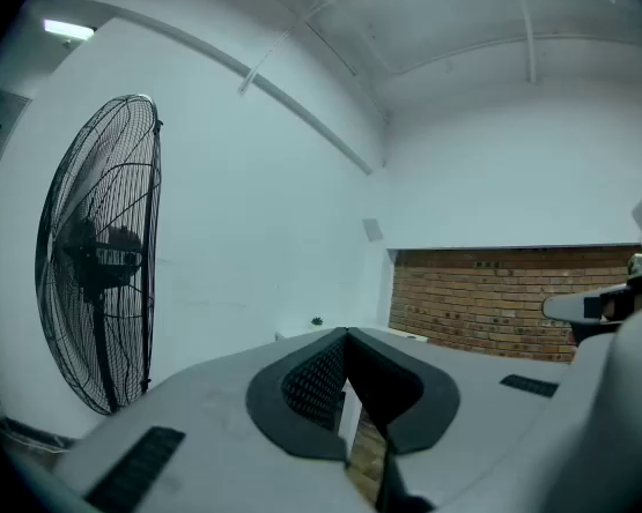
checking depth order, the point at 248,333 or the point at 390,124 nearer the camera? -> The point at 248,333.
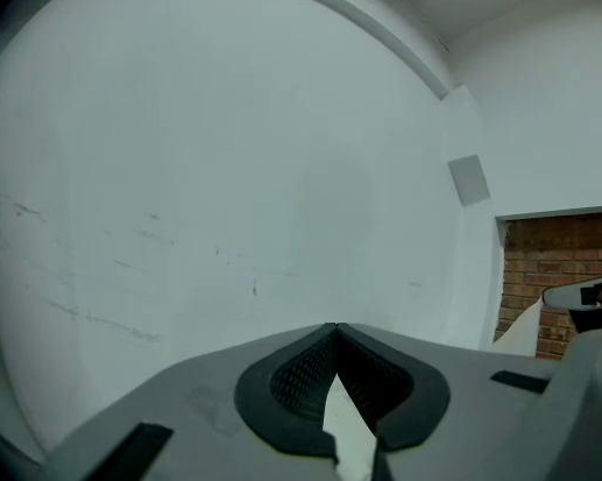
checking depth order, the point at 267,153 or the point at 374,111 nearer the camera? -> The point at 267,153.
